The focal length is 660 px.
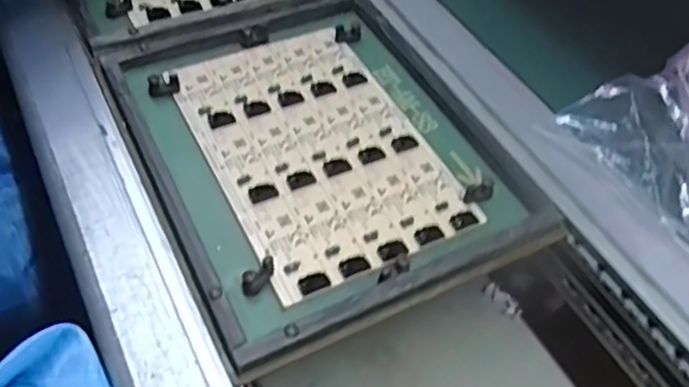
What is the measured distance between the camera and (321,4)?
49.2 cm

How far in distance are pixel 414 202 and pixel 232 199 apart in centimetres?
10.6

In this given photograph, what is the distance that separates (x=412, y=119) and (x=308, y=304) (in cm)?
15.6

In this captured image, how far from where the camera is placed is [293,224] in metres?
0.372

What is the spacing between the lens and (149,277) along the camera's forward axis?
0.336 m

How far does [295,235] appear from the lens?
0.368 metres

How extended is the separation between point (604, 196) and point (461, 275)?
0.110 metres

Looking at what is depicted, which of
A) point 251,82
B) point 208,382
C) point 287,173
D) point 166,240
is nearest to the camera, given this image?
point 208,382

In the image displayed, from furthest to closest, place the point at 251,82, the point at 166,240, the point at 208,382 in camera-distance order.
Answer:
1. the point at 251,82
2. the point at 166,240
3. the point at 208,382

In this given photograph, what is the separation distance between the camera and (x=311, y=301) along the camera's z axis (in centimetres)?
34.3

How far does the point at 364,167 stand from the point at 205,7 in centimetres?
18.9

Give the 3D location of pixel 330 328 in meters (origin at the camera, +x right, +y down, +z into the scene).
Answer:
(-0.007, 0.067, 0.330)

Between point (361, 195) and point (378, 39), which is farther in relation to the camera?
point (378, 39)

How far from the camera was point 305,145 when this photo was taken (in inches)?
16.23

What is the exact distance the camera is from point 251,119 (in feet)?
1.378

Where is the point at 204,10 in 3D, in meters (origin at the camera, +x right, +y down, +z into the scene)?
(-0.104, -0.136, 0.484)

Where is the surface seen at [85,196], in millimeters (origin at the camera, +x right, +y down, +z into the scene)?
(-141, 2, 358)

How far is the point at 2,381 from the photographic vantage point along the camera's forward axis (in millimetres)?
274

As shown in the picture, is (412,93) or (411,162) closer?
(411,162)

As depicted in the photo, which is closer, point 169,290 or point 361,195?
point 169,290

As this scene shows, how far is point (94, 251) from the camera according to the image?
1.107ft

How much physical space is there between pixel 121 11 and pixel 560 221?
33.5 centimetres

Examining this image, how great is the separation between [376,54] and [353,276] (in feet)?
0.620
